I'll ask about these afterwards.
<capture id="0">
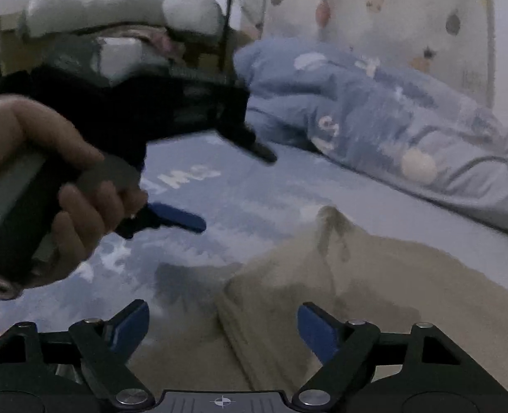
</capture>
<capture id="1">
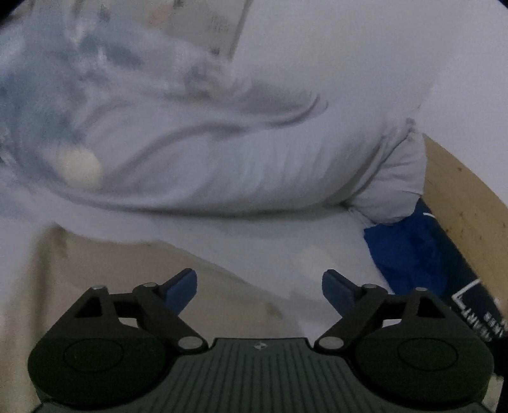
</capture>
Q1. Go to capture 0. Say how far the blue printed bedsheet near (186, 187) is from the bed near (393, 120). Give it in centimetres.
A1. 46.8

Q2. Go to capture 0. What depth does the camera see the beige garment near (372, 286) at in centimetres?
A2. 31.0

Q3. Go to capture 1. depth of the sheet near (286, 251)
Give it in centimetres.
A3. 45.4

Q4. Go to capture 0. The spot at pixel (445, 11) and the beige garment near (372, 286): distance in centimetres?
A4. 120.3

